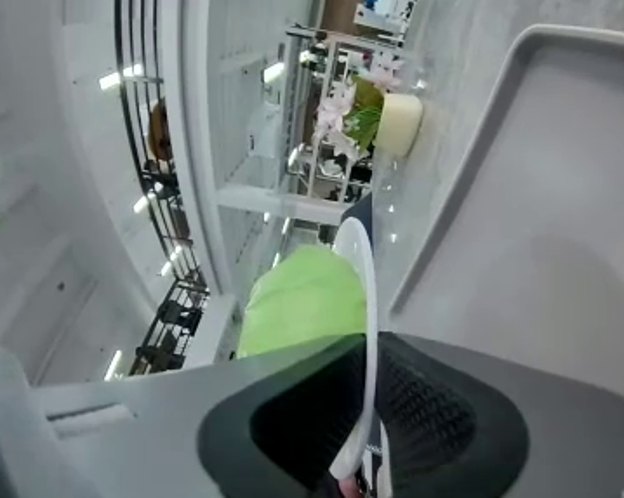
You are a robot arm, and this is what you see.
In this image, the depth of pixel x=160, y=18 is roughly 2421 millimetres.
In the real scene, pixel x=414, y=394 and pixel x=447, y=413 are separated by 16 millimetres, point to point.
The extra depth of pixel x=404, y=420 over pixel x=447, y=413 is 22 millimetres.
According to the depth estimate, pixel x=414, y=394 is 81 millimetres from the camera.
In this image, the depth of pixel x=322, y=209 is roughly 3559 millimetres.
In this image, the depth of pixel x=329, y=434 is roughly 96 millimetres.
